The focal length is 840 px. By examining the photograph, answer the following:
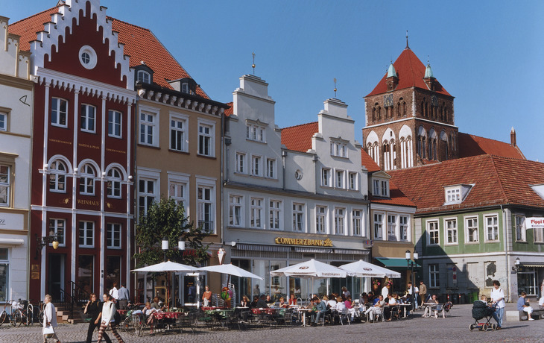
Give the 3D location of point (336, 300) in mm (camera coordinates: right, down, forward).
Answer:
(2993, 5968, 38938)

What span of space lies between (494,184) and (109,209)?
31.5 metres

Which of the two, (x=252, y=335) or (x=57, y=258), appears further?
(x=57, y=258)

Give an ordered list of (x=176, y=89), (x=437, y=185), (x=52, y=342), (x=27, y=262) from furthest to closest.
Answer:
(x=437, y=185)
(x=176, y=89)
(x=27, y=262)
(x=52, y=342)

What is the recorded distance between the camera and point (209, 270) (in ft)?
111

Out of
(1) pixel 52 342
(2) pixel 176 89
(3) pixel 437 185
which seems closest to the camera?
(1) pixel 52 342

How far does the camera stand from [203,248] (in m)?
40.1

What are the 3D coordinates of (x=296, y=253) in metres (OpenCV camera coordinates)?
(1.41, 4.80, 48.91)

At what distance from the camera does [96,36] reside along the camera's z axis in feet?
129

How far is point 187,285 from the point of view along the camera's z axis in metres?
42.2

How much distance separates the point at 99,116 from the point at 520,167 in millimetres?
36282

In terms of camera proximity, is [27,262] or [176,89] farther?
[176,89]

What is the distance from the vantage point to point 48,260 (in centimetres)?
3591

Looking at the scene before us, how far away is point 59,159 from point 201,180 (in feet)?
28.9

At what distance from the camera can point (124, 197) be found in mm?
39344

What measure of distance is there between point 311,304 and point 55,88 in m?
14.7

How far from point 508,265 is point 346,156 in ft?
45.9

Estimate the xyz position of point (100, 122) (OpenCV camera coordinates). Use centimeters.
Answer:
(-796, -226, 3884)

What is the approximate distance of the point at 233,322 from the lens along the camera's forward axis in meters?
32.5

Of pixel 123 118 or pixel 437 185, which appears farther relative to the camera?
pixel 437 185

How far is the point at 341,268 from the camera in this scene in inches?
1597

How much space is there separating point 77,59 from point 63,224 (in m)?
7.55

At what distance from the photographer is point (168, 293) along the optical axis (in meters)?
38.3
